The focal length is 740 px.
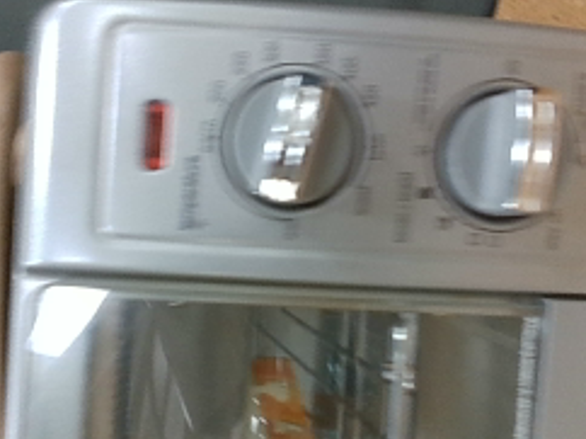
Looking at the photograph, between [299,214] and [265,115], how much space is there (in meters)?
0.030

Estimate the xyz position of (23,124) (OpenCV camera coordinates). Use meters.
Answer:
(-0.094, -0.033, 0.260)

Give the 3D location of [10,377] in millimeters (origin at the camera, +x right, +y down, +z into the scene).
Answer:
(-82, 46, 218)

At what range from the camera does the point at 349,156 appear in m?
0.204

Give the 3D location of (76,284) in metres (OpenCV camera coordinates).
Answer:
(-0.062, 0.019, 0.214)

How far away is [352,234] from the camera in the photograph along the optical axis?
0.209 meters

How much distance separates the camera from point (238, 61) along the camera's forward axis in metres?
0.207

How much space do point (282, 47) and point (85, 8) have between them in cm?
5.6

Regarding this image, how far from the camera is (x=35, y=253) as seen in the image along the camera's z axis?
212 mm

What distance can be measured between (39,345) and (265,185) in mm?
83

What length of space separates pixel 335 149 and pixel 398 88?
26mm

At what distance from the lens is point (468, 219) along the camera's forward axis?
0.213 m

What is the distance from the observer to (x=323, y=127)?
0.643 feet

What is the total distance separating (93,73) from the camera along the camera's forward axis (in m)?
0.209

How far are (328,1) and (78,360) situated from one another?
320mm

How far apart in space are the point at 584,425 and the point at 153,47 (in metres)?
0.168

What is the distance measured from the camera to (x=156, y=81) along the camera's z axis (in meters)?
0.208

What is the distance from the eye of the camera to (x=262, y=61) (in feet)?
0.677
